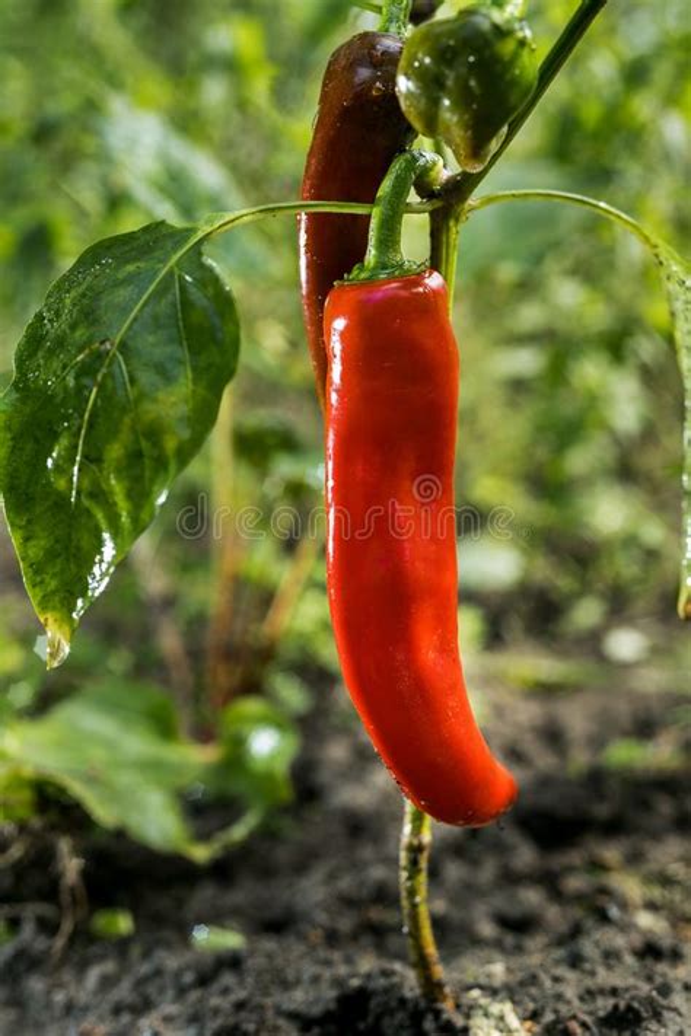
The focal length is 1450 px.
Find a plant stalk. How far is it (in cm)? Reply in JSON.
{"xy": [411, 813], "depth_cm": 31.5}
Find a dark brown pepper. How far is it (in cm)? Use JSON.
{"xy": [346, 169], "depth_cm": 30.1}
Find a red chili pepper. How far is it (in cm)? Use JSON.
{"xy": [400, 538], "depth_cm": 29.3}
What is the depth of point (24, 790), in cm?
40.9
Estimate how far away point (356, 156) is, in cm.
29.9
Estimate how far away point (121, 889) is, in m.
0.450
